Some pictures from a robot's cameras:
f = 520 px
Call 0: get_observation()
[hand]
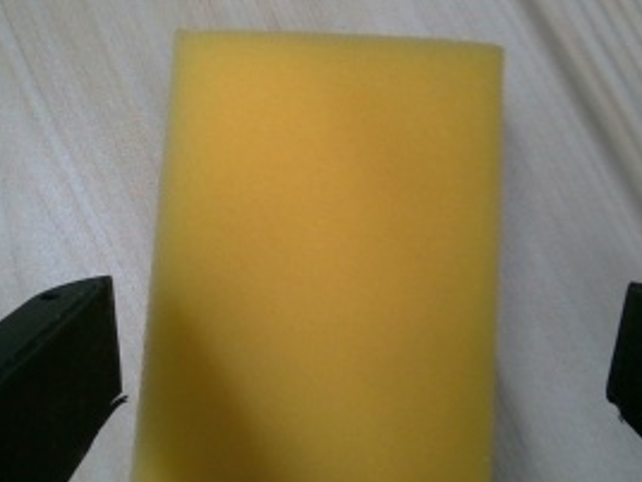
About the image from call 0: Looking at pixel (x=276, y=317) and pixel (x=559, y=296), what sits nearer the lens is pixel (x=276, y=317).
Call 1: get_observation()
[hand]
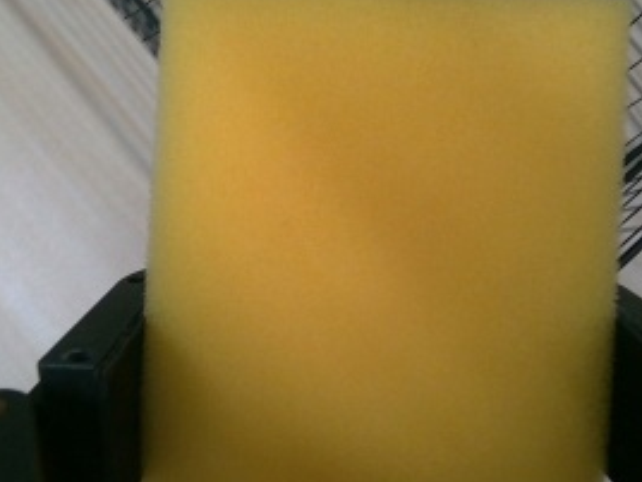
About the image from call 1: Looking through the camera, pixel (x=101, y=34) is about 225 millimetres away.
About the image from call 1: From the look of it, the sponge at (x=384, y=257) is 68 millimetres from the camera.
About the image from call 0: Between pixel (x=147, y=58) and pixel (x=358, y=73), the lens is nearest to pixel (x=358, y=73).
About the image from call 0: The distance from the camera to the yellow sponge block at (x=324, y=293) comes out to 102 millimetres.
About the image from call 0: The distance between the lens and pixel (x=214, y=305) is 102 millimetres.
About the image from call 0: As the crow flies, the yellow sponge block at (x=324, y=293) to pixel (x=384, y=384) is 21 millimetres.
